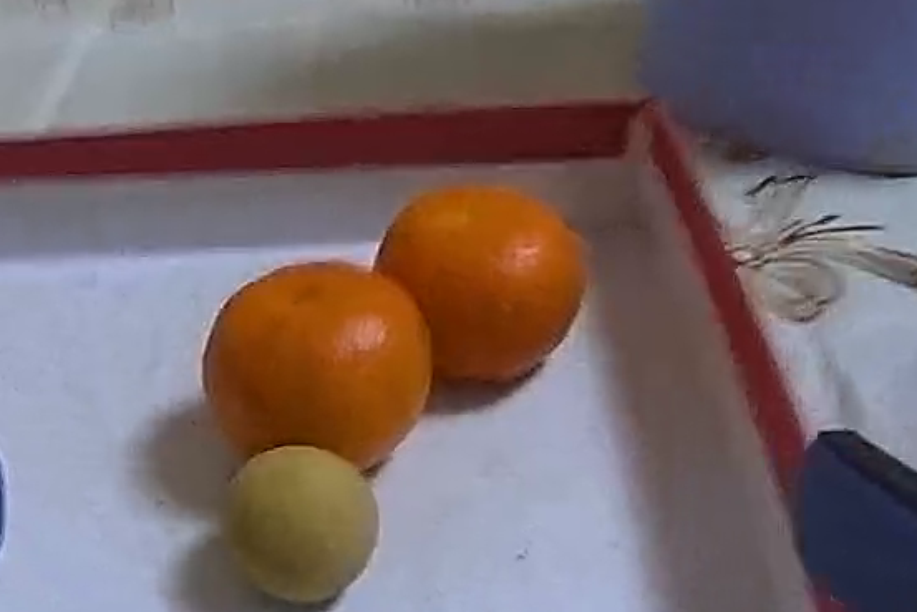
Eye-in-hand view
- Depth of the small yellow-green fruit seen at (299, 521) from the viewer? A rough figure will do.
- About 20 cm
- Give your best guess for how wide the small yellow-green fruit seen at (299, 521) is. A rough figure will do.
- About 3 cm
